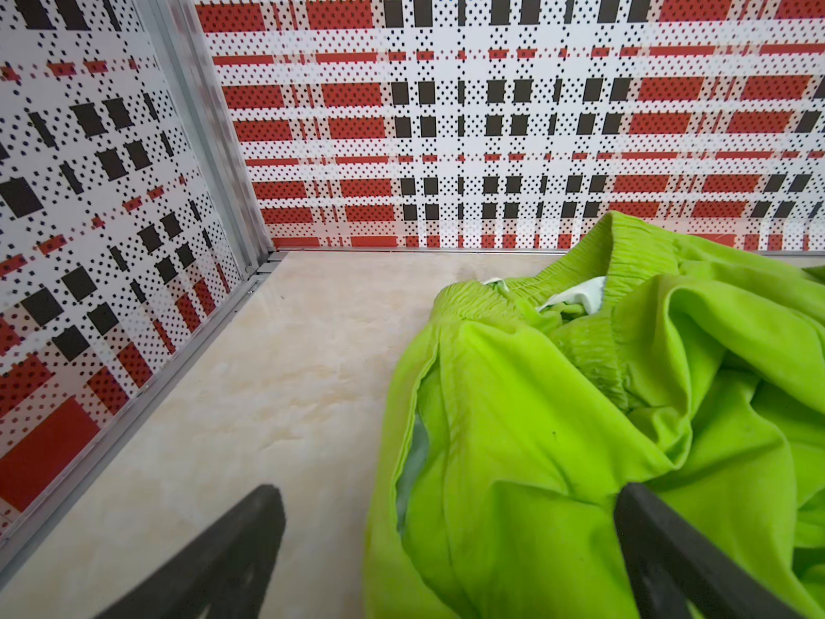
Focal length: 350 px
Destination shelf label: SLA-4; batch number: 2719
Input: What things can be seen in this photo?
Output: A bright green piece of fabric, a pale flat surface, patterned panels with metal edging, and two dark gripper fingers.
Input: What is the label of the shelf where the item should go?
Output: The item should go to the shelf labelled SLA-4.
Input: How far should the hand move laterally to line up with the cloth at (642,401) (millimeters)?
Output: right 95 mm
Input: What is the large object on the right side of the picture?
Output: A crumpled lime green cloth or garment
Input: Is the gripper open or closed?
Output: Open
